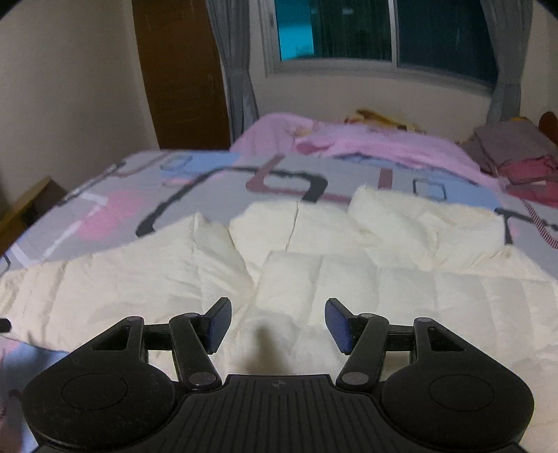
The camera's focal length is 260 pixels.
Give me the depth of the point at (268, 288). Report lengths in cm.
24.3
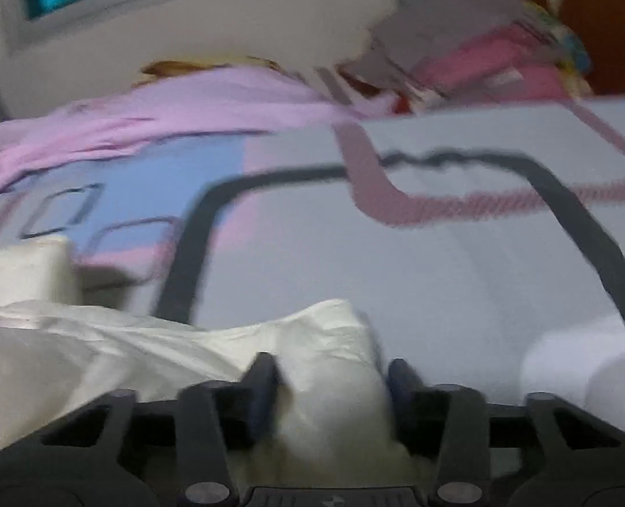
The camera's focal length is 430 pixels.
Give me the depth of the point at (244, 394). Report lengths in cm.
9.7
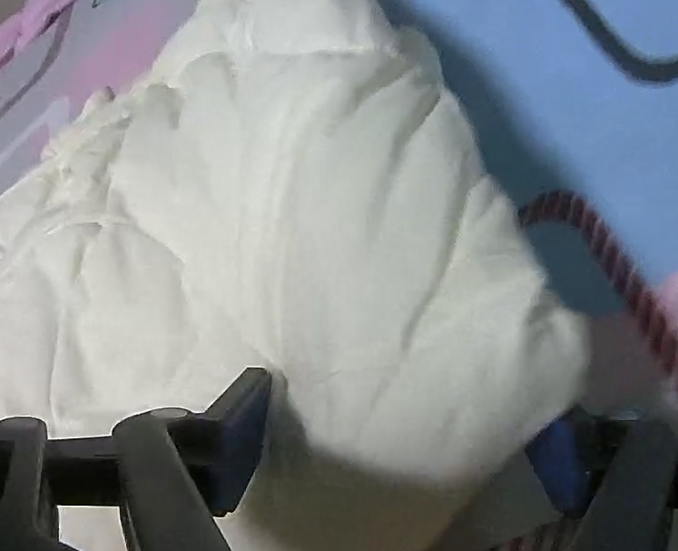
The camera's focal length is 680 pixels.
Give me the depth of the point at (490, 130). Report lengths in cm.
26.3
